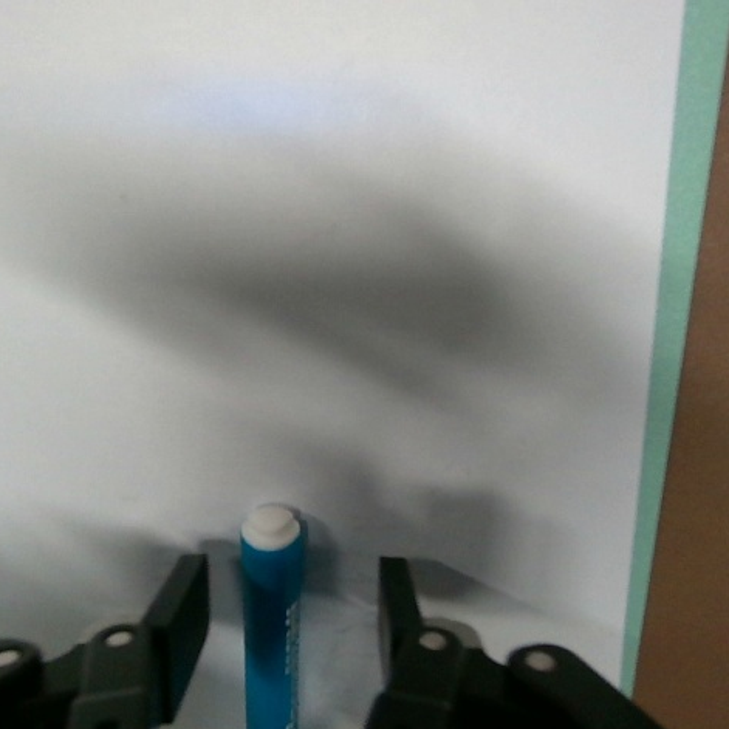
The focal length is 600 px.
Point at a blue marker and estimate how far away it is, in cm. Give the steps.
Pixel: (271, 636)
Opposite edges: (243, 622), (299, 622)
Size in the image = 299 - 243 = 56 px
Actual size ≈ 1.5 cm
Distance = focal length · actual size / size in the image = 600 · 1.5 / 56 = 16.1 cm
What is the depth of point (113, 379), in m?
0.16
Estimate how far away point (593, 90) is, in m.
0.13
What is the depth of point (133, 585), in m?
0.17
